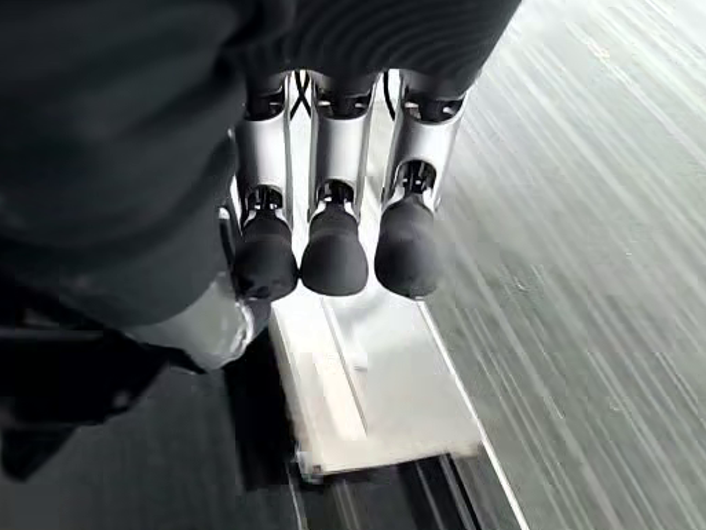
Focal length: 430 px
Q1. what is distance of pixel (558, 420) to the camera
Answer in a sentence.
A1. Judging by eye, pixel (558, 420) is 15.8 centimetres from the camera.

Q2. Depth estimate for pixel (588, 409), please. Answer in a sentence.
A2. The distance from the camera to pixel (588, 409) is 15.8 centimetres.

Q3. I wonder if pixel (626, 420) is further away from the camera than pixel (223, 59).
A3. yes

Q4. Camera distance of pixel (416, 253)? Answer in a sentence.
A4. Pixel (416, 253) appears at a camera distance of 11.3 centimetres.

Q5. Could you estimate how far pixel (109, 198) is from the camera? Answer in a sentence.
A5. From where the picture was taken, pixel (109, 198) is about 5.2 centimetres away.

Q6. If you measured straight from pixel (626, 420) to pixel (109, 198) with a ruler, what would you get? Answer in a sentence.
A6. The segment joining pixel (626, 420) and pixel (109, 198) has a length of 17.0 centimetres.

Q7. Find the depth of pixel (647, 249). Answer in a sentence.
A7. Seen from the camera, pixel (647, 249) lies at a depth of 17.7 centimetres.

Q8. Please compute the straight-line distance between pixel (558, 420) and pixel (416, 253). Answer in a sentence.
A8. The estimated distance from pixel (416, 253) to pixel (558, 420) is 8.9 centimetres.

